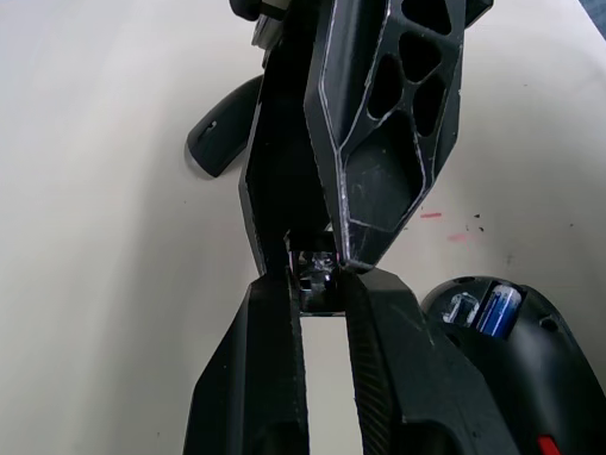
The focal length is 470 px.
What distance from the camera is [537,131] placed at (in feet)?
0.944

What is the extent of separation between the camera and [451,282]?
0.752 feet

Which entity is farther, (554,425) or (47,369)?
(47,369)

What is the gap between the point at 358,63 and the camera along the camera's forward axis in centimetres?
8.7

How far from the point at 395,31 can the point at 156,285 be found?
22.7 cm

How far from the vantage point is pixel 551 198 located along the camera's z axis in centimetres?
25.7

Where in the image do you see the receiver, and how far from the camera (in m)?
[313, 270], 0.095 m

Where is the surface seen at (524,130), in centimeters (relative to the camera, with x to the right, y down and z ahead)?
(13.5, -5.9, 29.0)

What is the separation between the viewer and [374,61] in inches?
3.36

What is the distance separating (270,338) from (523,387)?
0.520ft

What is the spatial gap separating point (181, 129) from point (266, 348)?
32.0 centimetres

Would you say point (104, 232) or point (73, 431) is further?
point (104, 232)

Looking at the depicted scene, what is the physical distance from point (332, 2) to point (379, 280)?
0.169ft

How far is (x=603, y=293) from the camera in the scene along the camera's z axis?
22.3 centimetres

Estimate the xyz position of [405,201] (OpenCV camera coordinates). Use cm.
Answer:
(2.0, -0.5, 9.3)

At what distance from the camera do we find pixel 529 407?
0.612ft

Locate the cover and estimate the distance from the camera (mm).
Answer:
[222,143], 318 mm

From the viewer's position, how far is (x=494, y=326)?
204 millimetres

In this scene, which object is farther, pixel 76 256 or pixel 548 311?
pixel 76 256
